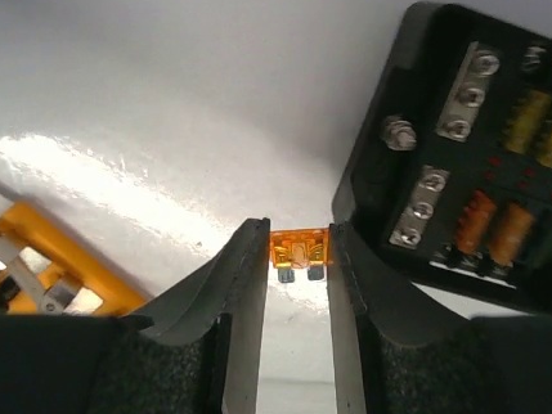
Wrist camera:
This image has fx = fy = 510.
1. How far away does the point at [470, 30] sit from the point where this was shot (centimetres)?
13.7cm
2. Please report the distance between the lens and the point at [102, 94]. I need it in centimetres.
17.5cm
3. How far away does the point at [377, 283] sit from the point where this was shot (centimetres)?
9.4cm
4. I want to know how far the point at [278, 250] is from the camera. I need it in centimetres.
14.6cm
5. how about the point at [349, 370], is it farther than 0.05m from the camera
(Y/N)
Y
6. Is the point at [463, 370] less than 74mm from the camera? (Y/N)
Y
